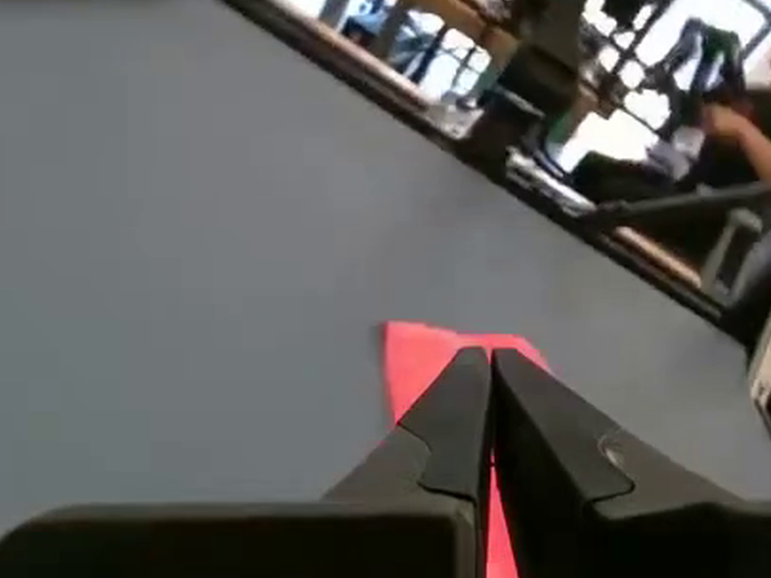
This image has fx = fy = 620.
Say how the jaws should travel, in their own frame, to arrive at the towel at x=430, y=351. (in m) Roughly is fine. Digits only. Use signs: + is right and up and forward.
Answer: -0.01, -0.13, 0.27
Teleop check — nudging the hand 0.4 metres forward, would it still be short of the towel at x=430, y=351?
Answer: no
